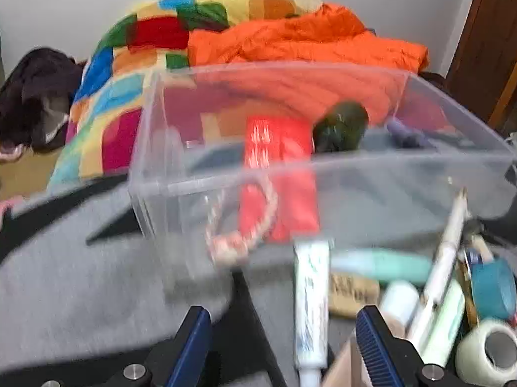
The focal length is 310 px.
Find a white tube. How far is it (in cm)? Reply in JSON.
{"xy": [311, 307], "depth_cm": 14.7}
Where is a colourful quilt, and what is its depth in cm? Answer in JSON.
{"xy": [205, 19], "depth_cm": 64.7}
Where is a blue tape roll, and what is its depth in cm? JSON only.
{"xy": [491, 287], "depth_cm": 14.7}
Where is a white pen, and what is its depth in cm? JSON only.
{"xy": [444, 257], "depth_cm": 16.0}
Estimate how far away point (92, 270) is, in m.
0.161
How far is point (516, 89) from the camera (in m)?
1.001
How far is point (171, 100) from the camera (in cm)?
23.2
